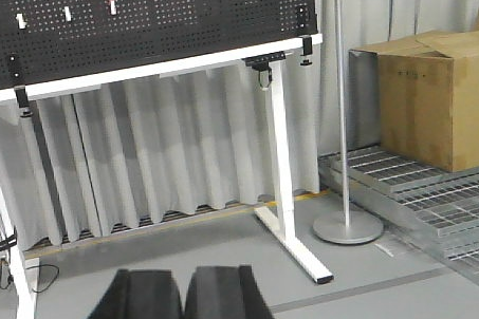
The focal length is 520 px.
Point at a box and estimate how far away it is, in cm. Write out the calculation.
Pixel: (456, 113)
Opposite edges: (454, 34), (460, 169)
Size in pixels = √((460 − 454)² + (169 − 34)²) = 135 px
Actual size ≈ 53.3 cm
Distance from the camera = focal length × actual size ÷ size in pixels = 520 × 53.3 ÷ 135 = 205.3 cm
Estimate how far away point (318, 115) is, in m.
2.560
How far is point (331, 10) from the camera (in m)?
2.391
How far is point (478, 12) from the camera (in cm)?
232.8
